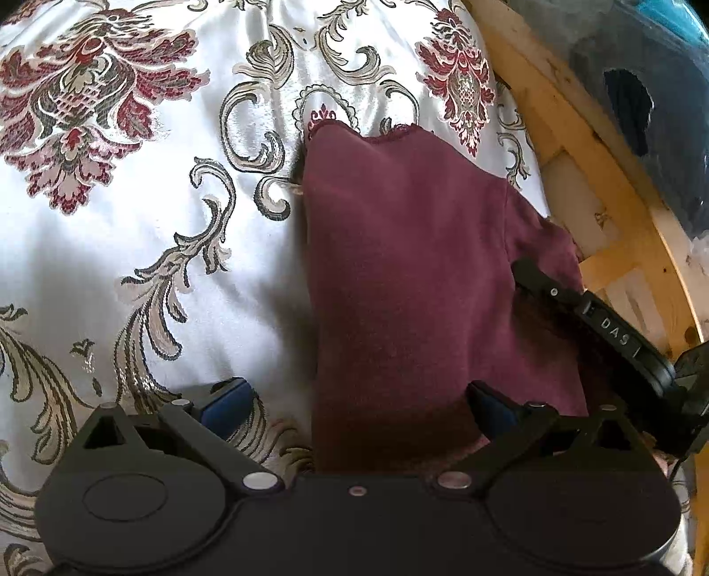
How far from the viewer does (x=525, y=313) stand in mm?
208

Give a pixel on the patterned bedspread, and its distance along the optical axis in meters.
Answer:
(133, 186), 0.143 meters

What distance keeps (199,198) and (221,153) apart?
3.7cm

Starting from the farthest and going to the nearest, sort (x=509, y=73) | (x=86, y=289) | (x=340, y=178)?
(x=509, y=73)
(x=340, y=178)
(x=86, y=289)

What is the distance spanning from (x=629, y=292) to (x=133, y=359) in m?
0.536

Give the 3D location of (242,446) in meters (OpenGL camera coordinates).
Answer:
(-0.054, -0.065, -0.140)

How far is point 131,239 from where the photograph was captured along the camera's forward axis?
0.448 ft

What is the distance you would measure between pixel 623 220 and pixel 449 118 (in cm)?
26.6

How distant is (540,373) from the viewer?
185 millimetres

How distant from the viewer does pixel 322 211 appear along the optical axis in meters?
0.177

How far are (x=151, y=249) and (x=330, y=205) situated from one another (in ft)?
0.327

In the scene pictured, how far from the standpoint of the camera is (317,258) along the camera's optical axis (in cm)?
17.1

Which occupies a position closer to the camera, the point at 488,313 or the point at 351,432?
the point at 351,432

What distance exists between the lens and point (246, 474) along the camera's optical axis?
62mm

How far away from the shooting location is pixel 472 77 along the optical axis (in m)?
0.314

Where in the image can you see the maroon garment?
[412,284]

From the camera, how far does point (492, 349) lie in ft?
0.591

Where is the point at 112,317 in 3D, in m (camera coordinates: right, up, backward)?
(-0.110, -0.005, -0.119)
